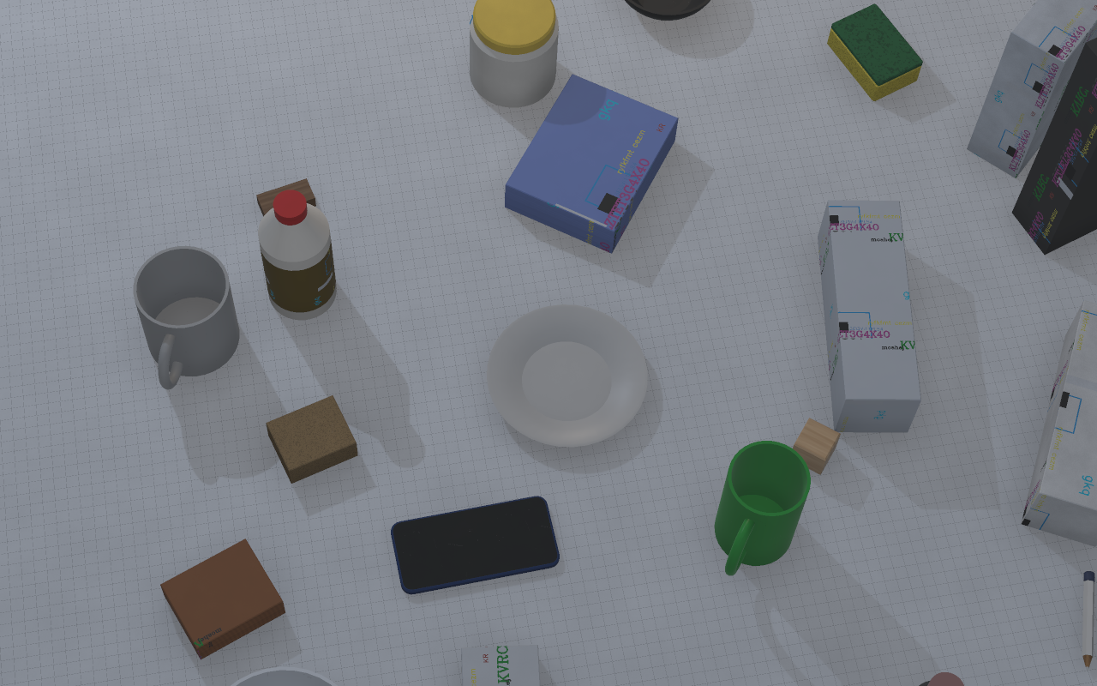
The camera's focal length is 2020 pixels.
Query: Range to the pencil @ (1088, 617) in metres?
Result: 1.81 m
Query: depth from camera for the surface at (939, 653)
Answer in metres.
Result: 1.80 m
Query: Length of the straight line joining the surface at (393, 153) and the pencil @ (1088, 617) in metres?
Result: 0.81 m
Query: Tell me the distance from the viewpoint to the mug @ (185, 300). Answer in metres.
Result: 1.94 m
Query: So is the box @ (223, 598) further from the camera than 1 m, would you say? (yes/no)
Result: yes
